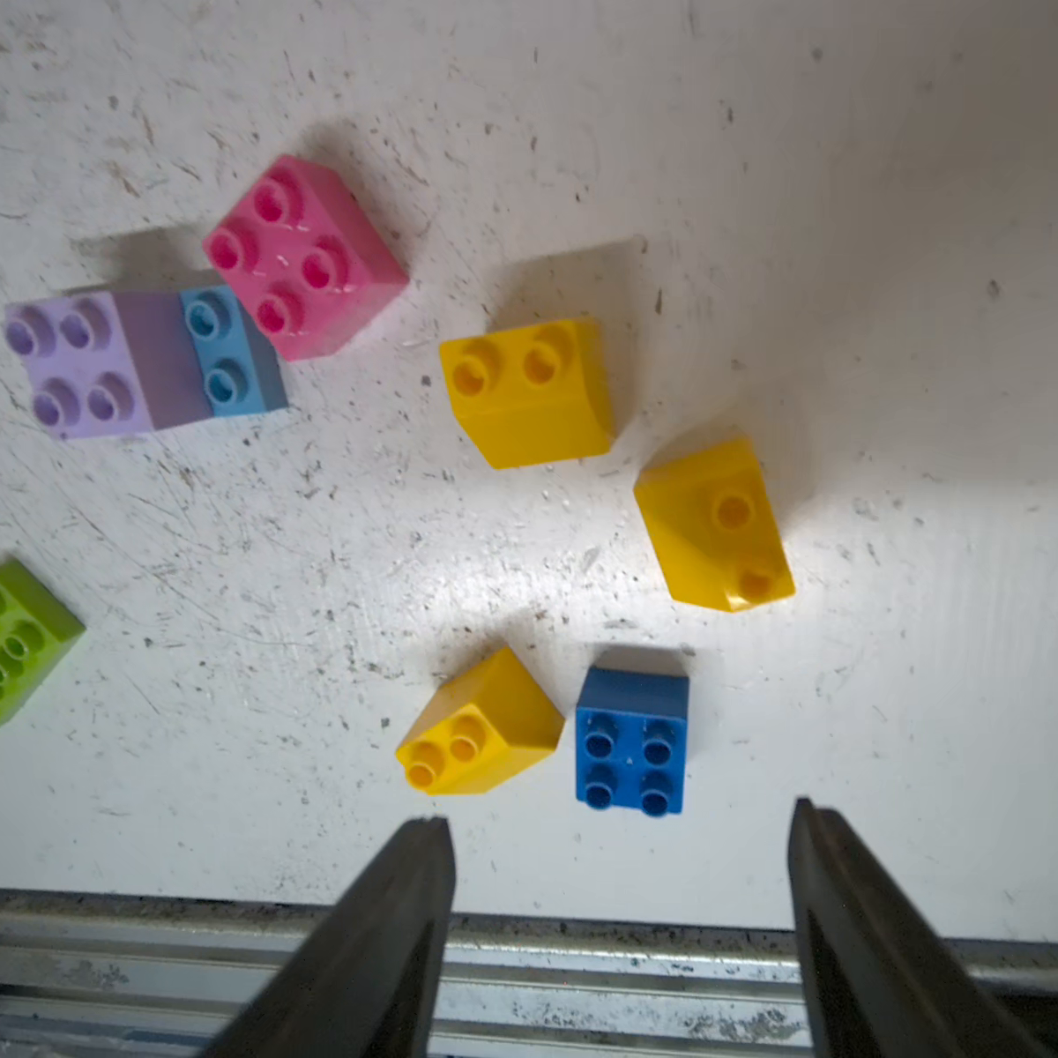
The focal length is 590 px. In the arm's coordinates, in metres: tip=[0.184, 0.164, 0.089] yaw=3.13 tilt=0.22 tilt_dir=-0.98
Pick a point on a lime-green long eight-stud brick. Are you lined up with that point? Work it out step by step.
Lime-green long eight-stud brick: at (6, 637)
Going straight down, the gripper lands at: (647, 617)
Error right in the picture ≈ -0.211 m
Error up in the picture ≈ -0.016 m
Picture right, in the arm's axes = (cos(yaw), sin(yaw)) = (cos(3.13), sin(3.13)) = (-1.000, 0.012)
Picture up, in the arm's axes = (-sin(yaw), cos(yaw)) = (-0.012, -1.000)
Move = error right * picture right + error up * picture up = -0.211 * (-1.000, 0.012) + (-0.016) * (-0.012, -1.000) = (0.211, 0.013) m
Target = tip + move = (0.184, 0.164) + (0.211, 0.013) = (0.395, 0.177) m
Length of the move = sqrt(0.211^2 + 0.013^2) = 0.211 m
Lined up (within 0.02 m)? 0.211 >= 0.02, so no
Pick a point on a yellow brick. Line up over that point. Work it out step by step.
Yellow brick: at (523, 380)
Going straight down, the gripper lands at: (647, 617)
Error right in the picture ≈ -0.027 m
Error up in the picture ≈ 0.066 m
Picture right, in the arm's axes = (cos(yaw), sin(yaw)) = (cos(3.13), sin(3.13)) = (-1.000, 0.012)
Picture up, in the arm's axes = (-sin(yaw), cos(yaw)) = (-0.012, -1.000)
Move = error right * picture right + error up * picture up = -0.027 * (-1.000, 0.012) + 0.066 * (-0.012, -1.000) = (0.026, -0.066) m
Target = tip + move = (0.184, 0.164) + (0.026, -0.066) = (0.210, 0.098) m
Length of the move = sqrt(0.026^2 + (-0.066)^2) = 0.071 m
Lined up to begin with (within 0.02 m)? 0.071 >= 0.02, so no
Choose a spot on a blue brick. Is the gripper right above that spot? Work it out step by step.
Blue brick: at (629, 718)
Going straight down, the gripper lands at: (647, 617)
Error right in the picture ≈ -0.003 m
Error up in the picture ≈ -0.020 m
Picture right, in the arm's axes = (cos(yaw), sin(yaw)) = (cos(3.13), sin(3.13)) = (-1.000, 0.012)
Picture up, in the arm's axes = (-sin(yaw), cos(yaw)) = (-0.012, -1.000)
Move = error right * picture right + error up * picture up = -0.003 * (-1.000, 0.012) + (-0.020) * (-0.012, -1.000) = (0.003, 0.020) m
Target = tip + move = (0.184, 0.164) + (0.003, 0.020) = (0.187, 0.184) m
Length of the move = sqrt(0.003^2 + 0.020^2) = 0.02022 m
Lined up (within 0.02 m)? 0.02022 >= 0.02, so no
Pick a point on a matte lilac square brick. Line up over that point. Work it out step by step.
Matte lilac square brick: at (106, 350)
Going straight down, the gripper lands at: (647, 617)
Error right in the picture ≈ -0.132 m
Error up in the picture ≈ 0.070 m
Picture right, in the arm's axes = (cos(yaw), sin(yaw)) = (cos(3.13), sin(3.13)) = (-1.000, 0.012)
Picture up, in the arm's axes = (-sin(yaw), cos(yaw)) = (-0.012, -1.000)
Move = error right * picture right + error up * picture up = -0.132 * (-1.000, 0.012) + 0.070 * (-0.012, -1.000) = (0.131, -0.072) m
Target = tip + move = (0.184, 0.164) + (0.131, -0.072) = (0.315, 0.092) m
Length of the move = sqrt(0.131^2 + (-0.072)^2) = 0.149 m
Lined up to begin with (within 0.02 m)? 0.149 >= 0.02, so no
